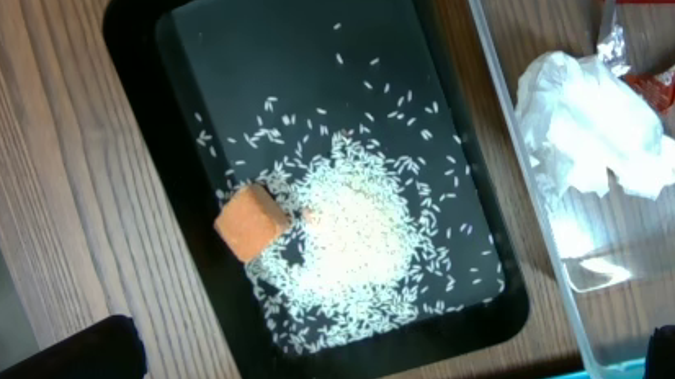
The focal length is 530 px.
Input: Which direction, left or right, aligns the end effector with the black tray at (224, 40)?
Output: left
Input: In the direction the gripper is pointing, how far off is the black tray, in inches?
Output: 10.5 inches
